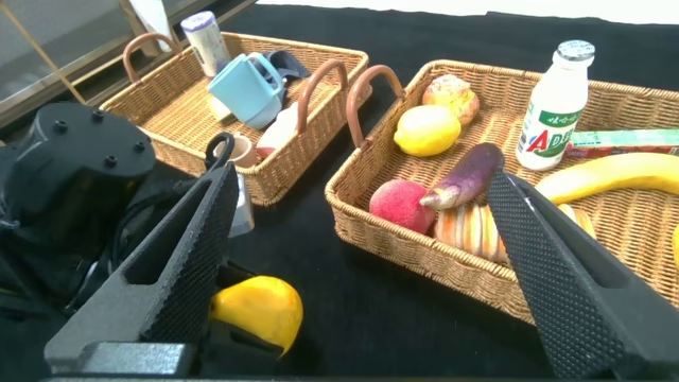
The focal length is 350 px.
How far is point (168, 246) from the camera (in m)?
0.094
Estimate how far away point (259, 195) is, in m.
0.461
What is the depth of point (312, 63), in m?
0.640
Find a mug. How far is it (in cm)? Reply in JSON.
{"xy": [239, 86], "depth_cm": 53.6}
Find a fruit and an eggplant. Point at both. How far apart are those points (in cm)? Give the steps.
Fruit: at (428, 131), depth ≈ 43.4 cm
Eggplant: at (465, 184), depth ≈ 34.2 cm
Offset in the image plane ≈ 7.1 cm
Depth offset = 43.4 - 34.2 = 9.2 cm
Total distance = √(offset in the image plane² + depth offset²) = √(7.1² + 9.2²) = 11.6 cm
